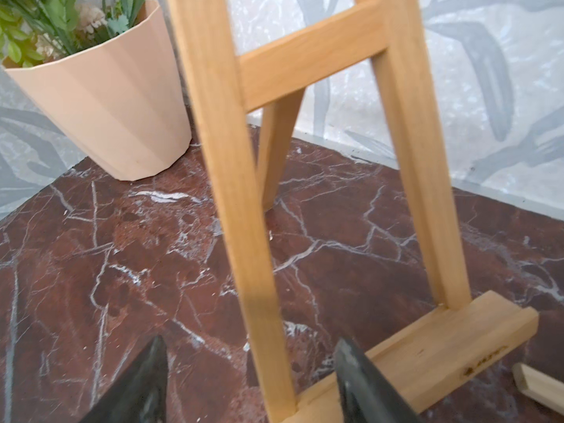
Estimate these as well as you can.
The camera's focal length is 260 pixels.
gripper has to go left to reach the pale slatted easel at 466,334?
no
How far does the arm still need to advance before the fingertips are even with the pale slatted easel at 466,334 in cm? Roughly is fine. Don't use digits.
five centimetres
